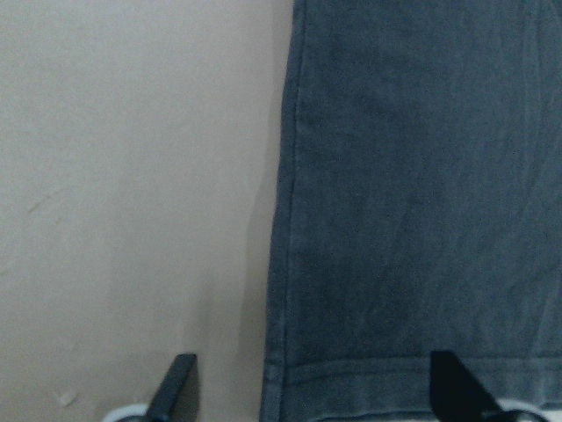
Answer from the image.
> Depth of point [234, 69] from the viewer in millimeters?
Along the camera's viewing axis, point [234, 69] is 169 mm out.
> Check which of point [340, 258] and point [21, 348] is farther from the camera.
Checking point [340, 258] against point [21, 348], the farther from the camera turns out to be point [340, 258].
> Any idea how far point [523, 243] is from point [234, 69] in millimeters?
The 3D distance between point [523, 243] and point [234, 69] comes to 167 mm.
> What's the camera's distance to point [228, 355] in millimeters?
The distance between the lens and point [228, 355] is 157 mm.
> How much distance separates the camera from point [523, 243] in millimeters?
Looking through the camera, point [523, 243] is about 209 mm away.
